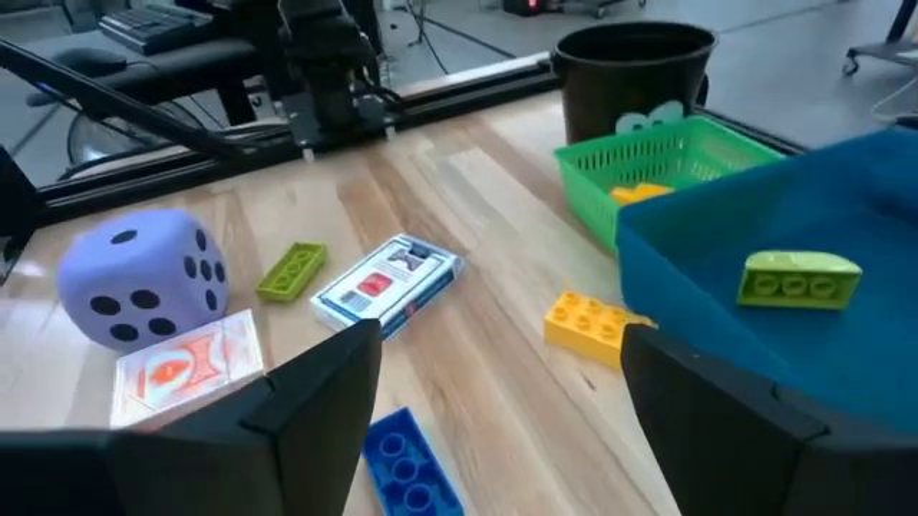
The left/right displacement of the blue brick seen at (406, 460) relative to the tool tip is 3.8 cm left.
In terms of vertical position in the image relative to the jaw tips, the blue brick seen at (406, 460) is further down.
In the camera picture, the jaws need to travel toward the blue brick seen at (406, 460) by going down.
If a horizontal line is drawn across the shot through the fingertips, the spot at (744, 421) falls below it.
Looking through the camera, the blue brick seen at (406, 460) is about 23.6 cm away.
